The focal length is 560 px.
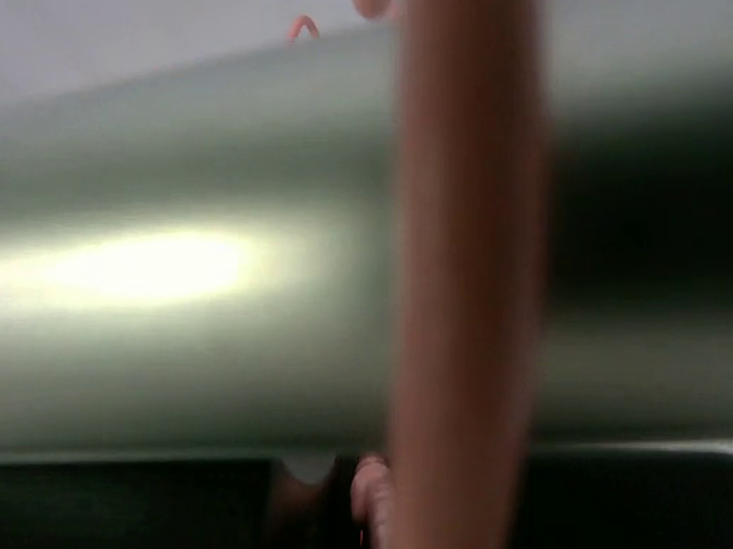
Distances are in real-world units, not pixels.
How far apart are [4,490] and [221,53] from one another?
1.376 feet

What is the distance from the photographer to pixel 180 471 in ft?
0.110

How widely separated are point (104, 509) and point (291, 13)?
1.239 ft

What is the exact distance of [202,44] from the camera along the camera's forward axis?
40.1 centimetres

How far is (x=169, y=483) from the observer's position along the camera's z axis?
0.035 metres

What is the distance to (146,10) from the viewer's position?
37.7 centimetres

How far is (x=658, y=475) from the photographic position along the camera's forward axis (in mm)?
33

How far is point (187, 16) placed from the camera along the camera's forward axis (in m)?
0.376

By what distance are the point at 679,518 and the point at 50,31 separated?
0.492 m

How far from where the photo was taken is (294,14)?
363 millimetres

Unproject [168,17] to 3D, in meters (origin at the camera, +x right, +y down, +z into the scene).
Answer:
(-0.135, -0.174, 0.380)

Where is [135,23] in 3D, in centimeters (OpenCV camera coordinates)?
(-16.1, -17.4, 38.9)

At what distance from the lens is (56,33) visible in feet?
1.347

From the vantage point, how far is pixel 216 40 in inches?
15.53

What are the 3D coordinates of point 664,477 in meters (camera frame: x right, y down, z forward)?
(0.018, 0.012, 0.033)
